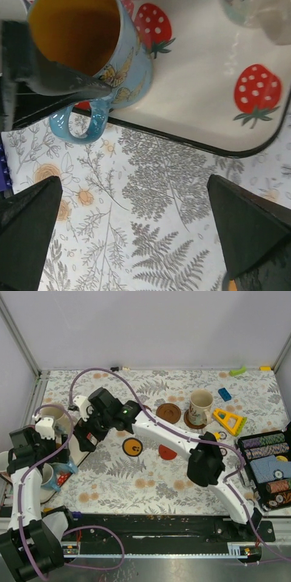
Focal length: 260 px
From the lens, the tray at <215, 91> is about 0.277 metres away.
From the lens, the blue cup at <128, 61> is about 0.208 metres away.
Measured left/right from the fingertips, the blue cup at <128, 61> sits 0.005 metres left.
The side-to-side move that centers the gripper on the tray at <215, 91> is 0.085 metres right.
